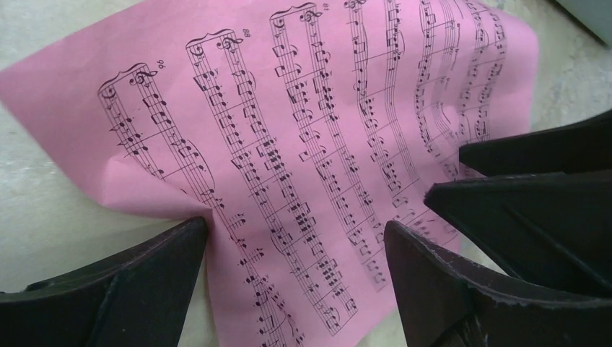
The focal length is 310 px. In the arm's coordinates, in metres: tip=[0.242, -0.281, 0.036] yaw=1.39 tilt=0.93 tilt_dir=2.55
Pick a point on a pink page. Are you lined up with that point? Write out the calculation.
Pink page: at (277, 116)
Where the gripper would land if it went straight down: (275, 219)
Offset right in the image ≈ -0.002 m
Offset up in the image ≈ 0.055 m
Image right, in the arm's axes = (cos(yaw), sin(yaw)) = (cos(1.39), sin(1.39)) = (0.180, 0.984)
Image up, in the arm's axes = (-sin(yaw), cos(yaw)) = (-0.984, 0.180)
Move = offset right × image right + offset up × image up = -0.002 × (0.180, 0.984) + 0.055 × (-0.984, 0.180) = (-0.054, 0.008) m
New position = tip + move = (0.242, -0.281) + (-0.054, 0.008) = (0.188, -0.273) m
Length of the move = √((-0.054)² + 0.008²) = 0.055 m
Lined up (within 0.02 m)? 0.055 ≥ 0.02, so no
